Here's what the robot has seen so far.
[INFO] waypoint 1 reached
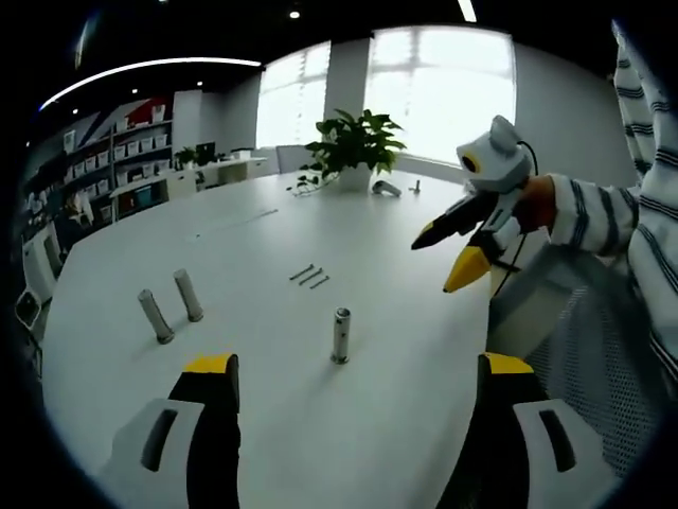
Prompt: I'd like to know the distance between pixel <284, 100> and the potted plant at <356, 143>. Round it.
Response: ~330 cm

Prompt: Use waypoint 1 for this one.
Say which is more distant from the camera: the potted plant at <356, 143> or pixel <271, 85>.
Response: pixel <271, 85>

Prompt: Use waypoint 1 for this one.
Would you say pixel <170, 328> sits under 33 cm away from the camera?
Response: yes

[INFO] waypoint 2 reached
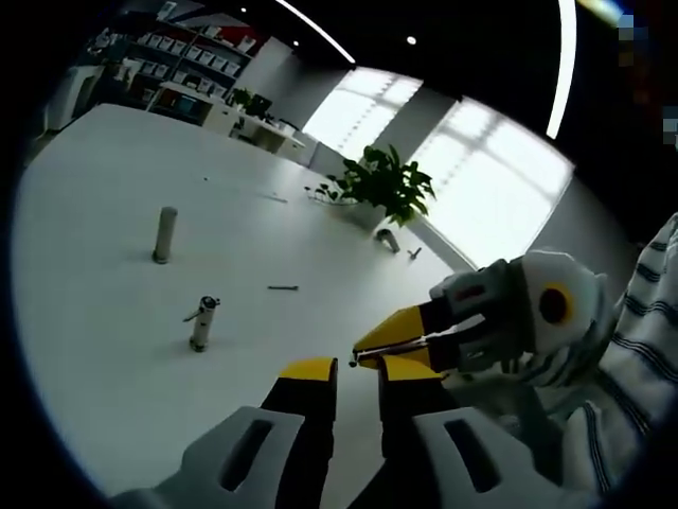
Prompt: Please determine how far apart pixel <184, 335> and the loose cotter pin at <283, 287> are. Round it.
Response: ~17 cm

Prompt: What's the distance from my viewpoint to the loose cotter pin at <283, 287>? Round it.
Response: ~31 cm

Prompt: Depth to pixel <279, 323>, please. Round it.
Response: ~25 cm

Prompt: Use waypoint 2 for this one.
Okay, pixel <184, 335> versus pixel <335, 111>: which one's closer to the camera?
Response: pixel <184, 335>

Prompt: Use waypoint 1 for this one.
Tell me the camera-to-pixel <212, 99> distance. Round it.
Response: ~351 cm

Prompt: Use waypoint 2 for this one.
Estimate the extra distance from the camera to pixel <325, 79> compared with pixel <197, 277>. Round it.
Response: ~336 cm

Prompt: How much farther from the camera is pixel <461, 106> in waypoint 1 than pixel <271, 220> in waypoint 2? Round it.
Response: 133 cm

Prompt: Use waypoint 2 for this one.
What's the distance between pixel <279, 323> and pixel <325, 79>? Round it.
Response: ~513 cm

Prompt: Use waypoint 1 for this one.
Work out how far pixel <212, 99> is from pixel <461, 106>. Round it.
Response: ~531 cm

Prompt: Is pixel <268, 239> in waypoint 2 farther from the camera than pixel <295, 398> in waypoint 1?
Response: yes

